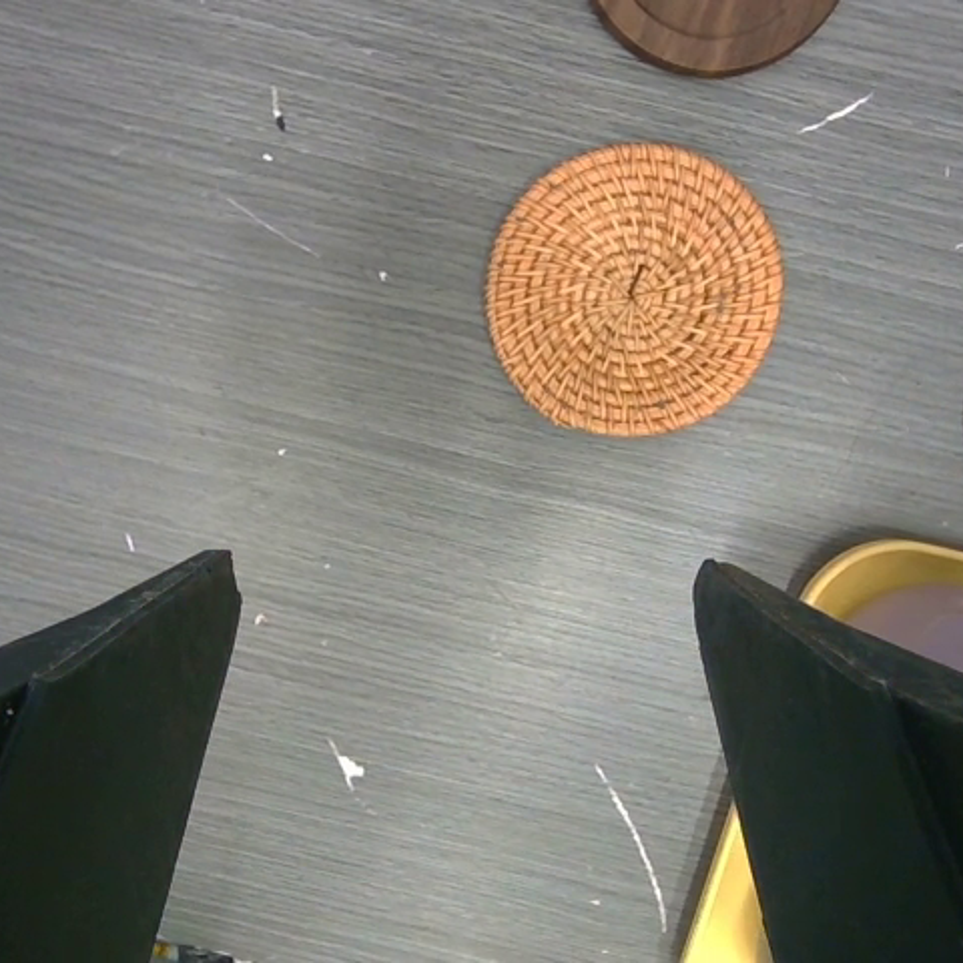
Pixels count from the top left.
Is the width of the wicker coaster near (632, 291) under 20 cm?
yep

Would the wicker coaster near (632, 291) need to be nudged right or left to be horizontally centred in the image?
left

